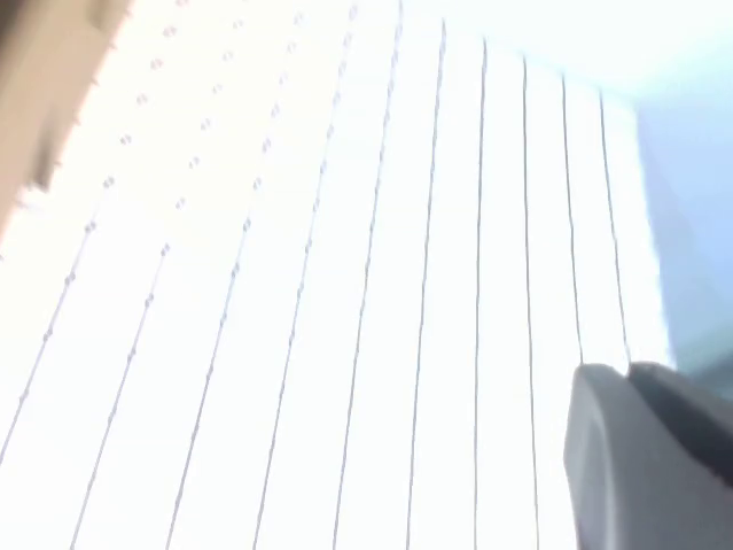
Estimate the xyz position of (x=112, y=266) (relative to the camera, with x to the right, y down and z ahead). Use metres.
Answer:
(-0.158, -0.005, 0.432)

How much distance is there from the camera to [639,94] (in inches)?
28.47

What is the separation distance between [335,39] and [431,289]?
0.251m

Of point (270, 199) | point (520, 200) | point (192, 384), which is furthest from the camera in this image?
point (520, 200)

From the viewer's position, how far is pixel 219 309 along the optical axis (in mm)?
446

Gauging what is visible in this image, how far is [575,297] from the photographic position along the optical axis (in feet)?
1.877

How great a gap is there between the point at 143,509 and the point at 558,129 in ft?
1.651

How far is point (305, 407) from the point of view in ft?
1.430

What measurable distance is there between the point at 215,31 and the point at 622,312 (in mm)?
406

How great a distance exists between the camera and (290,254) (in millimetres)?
487

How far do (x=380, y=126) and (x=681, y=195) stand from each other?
0.437 m

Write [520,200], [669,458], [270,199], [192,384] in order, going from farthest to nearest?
[520,200] > [270,199] > [192,384] > [669,458]

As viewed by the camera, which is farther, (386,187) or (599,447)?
(386,187)

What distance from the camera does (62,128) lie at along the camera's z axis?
45.6cm

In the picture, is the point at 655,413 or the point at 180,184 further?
the point at 180,184

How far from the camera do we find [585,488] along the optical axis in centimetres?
11.0

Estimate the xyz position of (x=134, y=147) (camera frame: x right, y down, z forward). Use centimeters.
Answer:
(-16.0, -8.8, 48.0)

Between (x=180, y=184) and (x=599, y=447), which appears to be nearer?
(x=599, y=447)

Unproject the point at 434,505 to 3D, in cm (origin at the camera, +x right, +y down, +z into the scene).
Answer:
(4.2, 14.5, 43.7)

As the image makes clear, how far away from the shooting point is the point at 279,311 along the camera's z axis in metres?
0.461

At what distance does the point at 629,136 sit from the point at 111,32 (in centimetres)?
49.5

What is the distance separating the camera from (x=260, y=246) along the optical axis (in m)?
0.481

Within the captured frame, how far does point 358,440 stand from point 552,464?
144 mm
